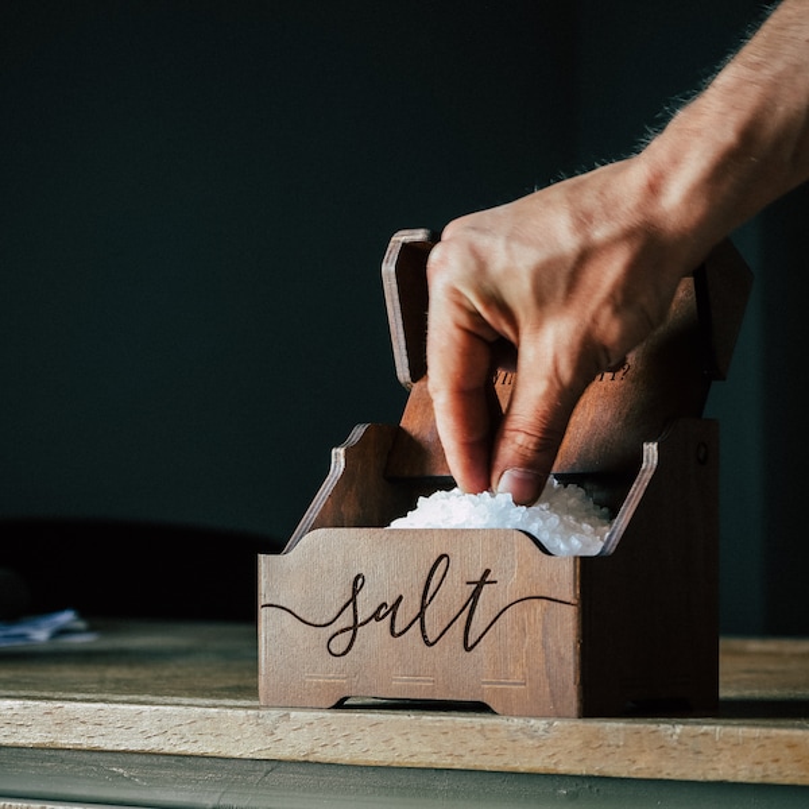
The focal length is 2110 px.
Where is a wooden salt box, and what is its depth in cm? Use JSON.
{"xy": [506, 575], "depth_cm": 76.0}
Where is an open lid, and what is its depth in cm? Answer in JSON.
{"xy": [608, 397], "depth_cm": 85.0}
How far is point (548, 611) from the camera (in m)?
0.751
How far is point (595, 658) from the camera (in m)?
0.754
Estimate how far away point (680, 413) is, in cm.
83.0
